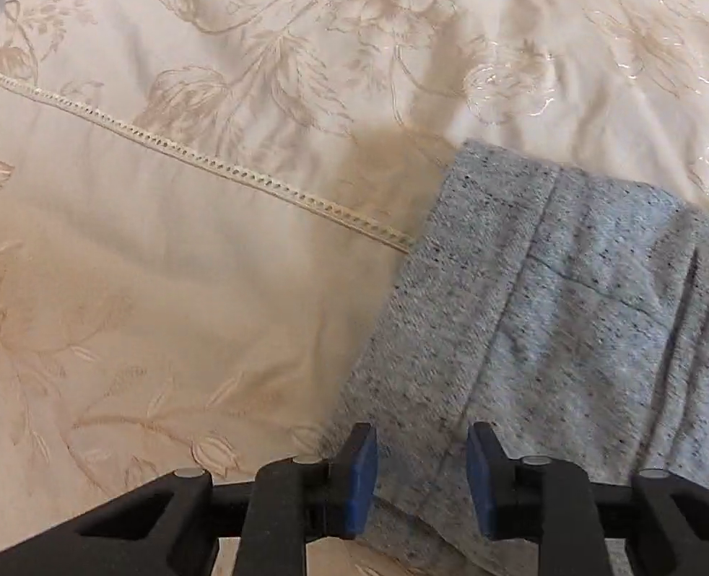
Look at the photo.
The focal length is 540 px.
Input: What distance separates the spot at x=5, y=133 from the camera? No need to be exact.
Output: 0.27m
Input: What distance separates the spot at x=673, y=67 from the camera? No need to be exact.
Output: 0.26m
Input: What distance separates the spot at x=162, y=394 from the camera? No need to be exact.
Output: 0.21m
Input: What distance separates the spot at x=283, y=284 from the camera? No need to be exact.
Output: 0.22m
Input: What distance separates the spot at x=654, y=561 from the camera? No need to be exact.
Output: 0.07m
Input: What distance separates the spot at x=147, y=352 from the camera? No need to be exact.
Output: 0.21m
